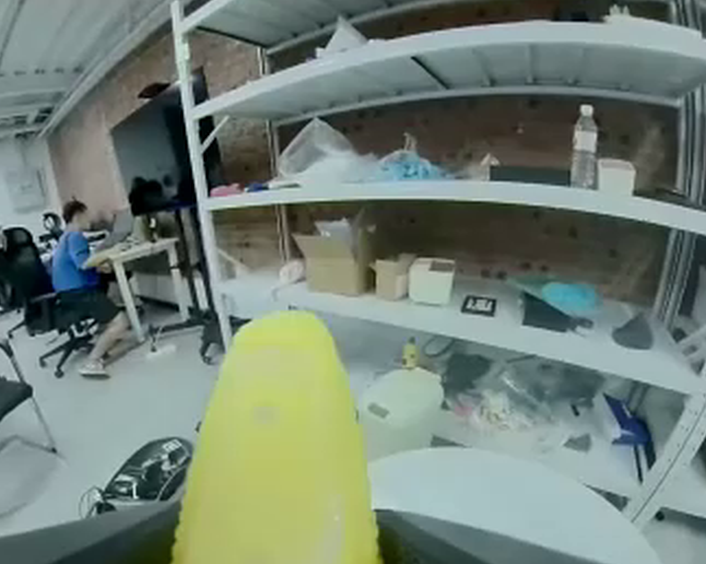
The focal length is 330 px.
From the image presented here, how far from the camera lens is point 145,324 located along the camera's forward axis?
2555 millimetres

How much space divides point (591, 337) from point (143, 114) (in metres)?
2.43

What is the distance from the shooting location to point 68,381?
1642 mm

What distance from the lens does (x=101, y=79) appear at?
8.269 feet

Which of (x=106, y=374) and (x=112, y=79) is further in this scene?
(x=112, y=79)

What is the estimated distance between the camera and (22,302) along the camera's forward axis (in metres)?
1.65

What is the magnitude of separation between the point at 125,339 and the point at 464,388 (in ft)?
8.08

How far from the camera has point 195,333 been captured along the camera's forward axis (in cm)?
231.3

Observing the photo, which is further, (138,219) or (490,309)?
(138,219)

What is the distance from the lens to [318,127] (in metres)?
1.17

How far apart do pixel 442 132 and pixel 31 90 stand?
4088 millimetres

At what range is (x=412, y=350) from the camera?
1.30 metres

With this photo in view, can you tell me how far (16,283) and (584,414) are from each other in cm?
336.7

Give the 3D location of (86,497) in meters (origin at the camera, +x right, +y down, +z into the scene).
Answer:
(-1.021, 0.813, 0.834)

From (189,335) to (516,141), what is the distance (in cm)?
234.2

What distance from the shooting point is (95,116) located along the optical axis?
2.74 metres

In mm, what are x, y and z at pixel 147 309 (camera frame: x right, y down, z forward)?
(-2055, 215, 2909)

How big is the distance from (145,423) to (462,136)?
1.98m

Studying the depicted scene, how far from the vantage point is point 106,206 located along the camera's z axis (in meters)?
3.09

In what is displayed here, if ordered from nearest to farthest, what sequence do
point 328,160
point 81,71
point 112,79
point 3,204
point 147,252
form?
point 328,160
point 147,252
point 112,79
point 81,71
point 3,204

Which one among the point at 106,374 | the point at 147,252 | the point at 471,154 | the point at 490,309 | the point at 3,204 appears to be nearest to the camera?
the point at 490,309

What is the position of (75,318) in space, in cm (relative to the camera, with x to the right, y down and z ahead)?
(-189.7, 17.4, 177.4)

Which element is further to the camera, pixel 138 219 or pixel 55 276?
pixel 138 219
